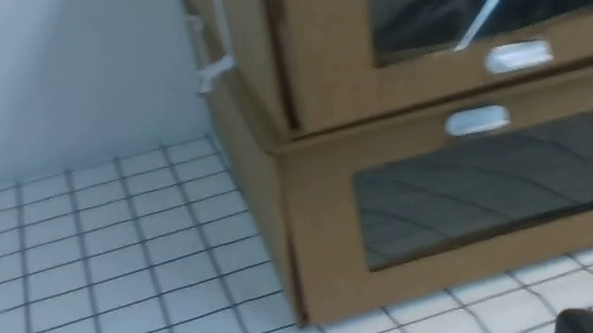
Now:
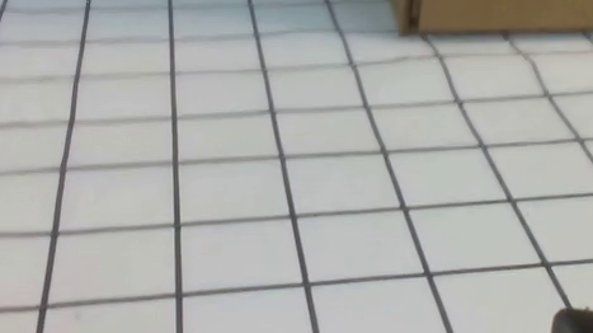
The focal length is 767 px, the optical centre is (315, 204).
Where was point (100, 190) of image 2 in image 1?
out of view
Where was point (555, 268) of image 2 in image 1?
out of view
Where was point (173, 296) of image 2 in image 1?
out of view
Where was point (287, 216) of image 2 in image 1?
out of view
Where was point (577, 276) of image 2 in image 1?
out of view
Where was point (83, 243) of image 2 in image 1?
out of view
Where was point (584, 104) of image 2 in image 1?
out of view
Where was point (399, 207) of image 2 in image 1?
out of view
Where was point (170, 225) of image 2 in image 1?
out of view
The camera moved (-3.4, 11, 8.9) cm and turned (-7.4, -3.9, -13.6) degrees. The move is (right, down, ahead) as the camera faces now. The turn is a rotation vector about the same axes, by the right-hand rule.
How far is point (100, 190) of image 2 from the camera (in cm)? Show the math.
In image 1: out of view, so can't triangulate
Depth by eye ~ 31.9 cm
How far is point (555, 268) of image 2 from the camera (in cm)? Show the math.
In image 1: out of view, so can't triangulate
Depth by eye ~ 29.6 cm
